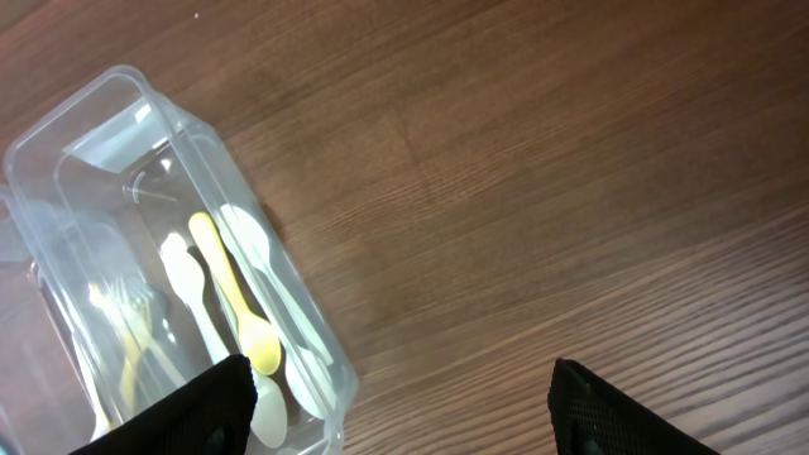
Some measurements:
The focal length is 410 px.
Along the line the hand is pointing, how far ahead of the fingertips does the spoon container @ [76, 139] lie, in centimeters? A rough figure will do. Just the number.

25

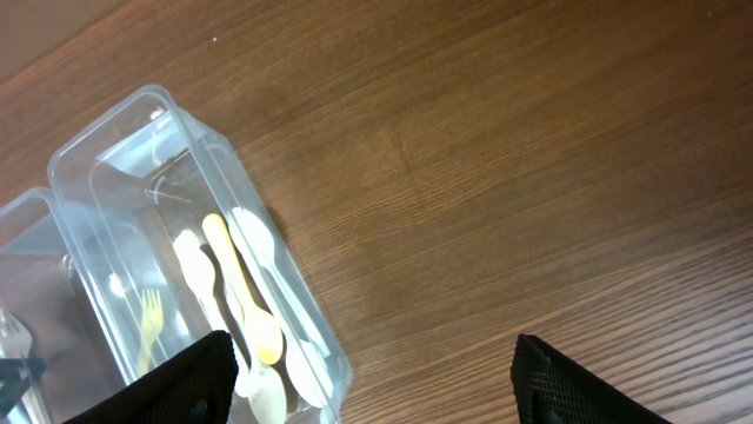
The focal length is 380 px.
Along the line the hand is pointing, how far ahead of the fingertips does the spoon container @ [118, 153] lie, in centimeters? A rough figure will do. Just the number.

27

